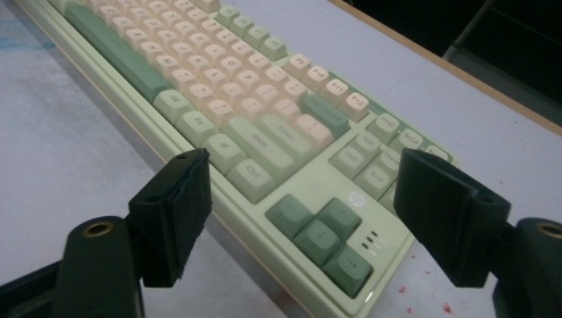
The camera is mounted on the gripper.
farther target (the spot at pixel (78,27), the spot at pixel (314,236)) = spot at pixel (78,27)
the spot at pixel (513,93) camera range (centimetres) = 137.4
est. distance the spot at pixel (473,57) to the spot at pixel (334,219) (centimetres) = 164.3
